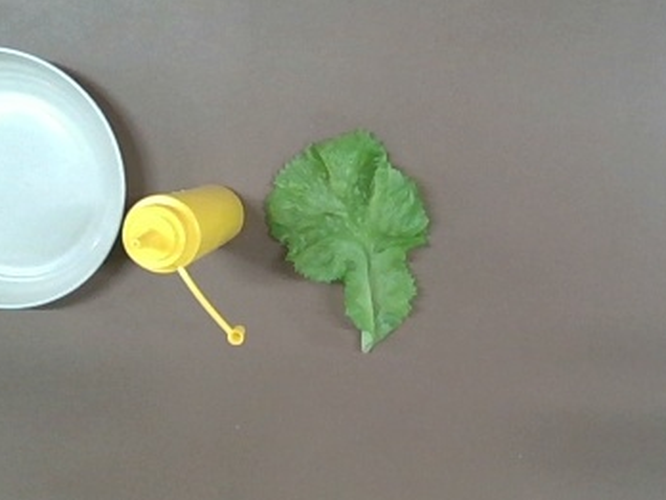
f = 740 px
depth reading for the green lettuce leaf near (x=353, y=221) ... 57.1 cm.
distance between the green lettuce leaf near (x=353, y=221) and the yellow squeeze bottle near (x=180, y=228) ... 16.4 cm.
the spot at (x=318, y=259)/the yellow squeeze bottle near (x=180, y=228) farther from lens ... The spot at (x=318, y=259).
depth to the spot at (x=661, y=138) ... 55.3 cm.
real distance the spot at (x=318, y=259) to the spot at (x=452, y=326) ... 12.1 cm.
